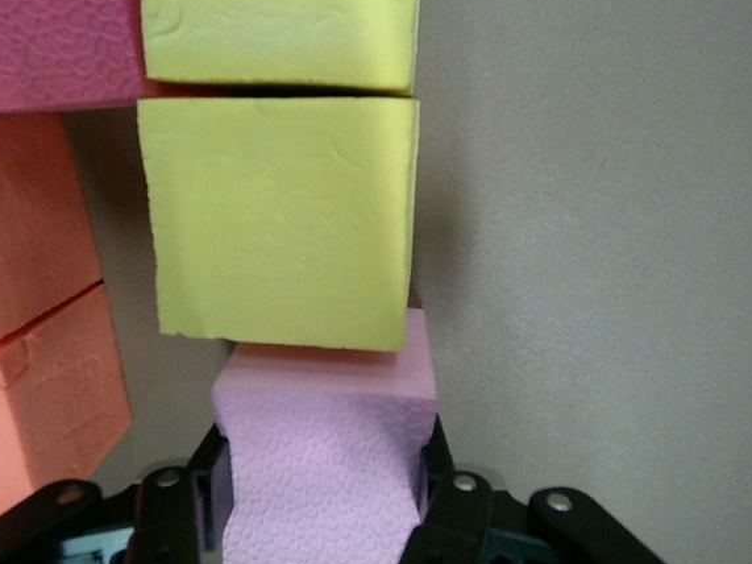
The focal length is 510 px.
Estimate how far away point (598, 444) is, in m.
0.192
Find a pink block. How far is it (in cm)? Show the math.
Position in the image: (327, 428)
Edges: (231, 450), (428, 438)
Size in the image = sqrt((428 - 231)^2 + (450 - 438)^2) = 197 px
True size ≈ 5.2 cm
Depth = focal length * true size / size in the image = 510 * 5.2 / 197 = 13.5 cm
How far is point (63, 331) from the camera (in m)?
0.169
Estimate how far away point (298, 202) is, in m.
0.117
